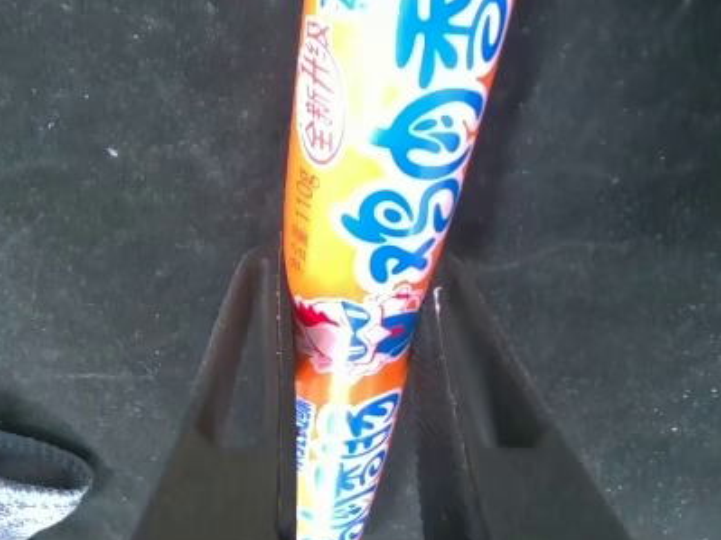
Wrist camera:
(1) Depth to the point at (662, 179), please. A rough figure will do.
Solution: 10 centimeters
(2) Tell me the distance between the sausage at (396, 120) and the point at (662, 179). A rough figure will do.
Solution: 5 centimeters
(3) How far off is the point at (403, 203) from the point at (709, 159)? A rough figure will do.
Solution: 5 centimeters
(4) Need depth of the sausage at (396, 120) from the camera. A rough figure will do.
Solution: 8 centimeters
